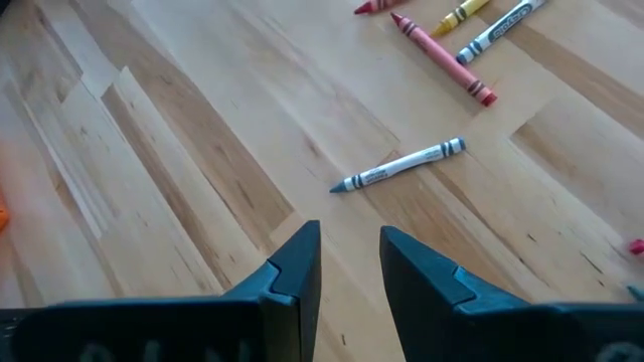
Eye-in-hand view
What direction, left or right, puts the gripper in line with the yellow crayon @ column 455, row 15?
Right
How far must I translate sideways so my jaws align with the red crayon @ column 437, row 53?
Right 60 millimetres
How far is the red crayon @ column 437, row 53 from where the picture was taken?
Approximately 210 millimetres
From the tips of the fingers, how far forward along the approach axis is the yellow crayon @ column 455, row 15?
Approximately 137 millimetres
